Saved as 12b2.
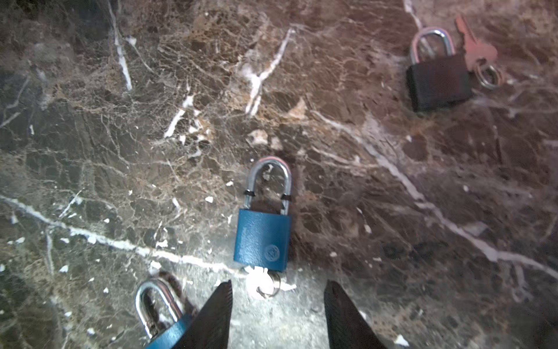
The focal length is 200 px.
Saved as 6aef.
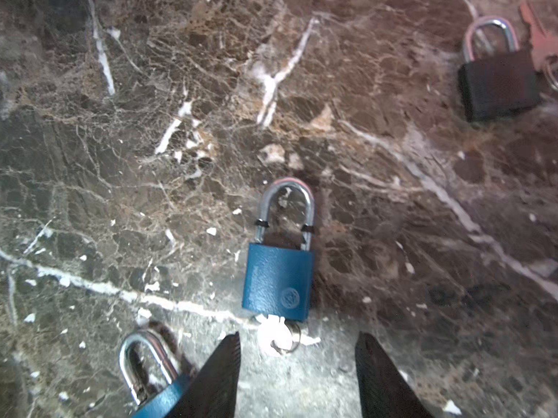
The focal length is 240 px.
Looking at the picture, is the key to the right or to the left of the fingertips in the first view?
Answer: Right.
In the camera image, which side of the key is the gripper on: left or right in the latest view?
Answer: Left.
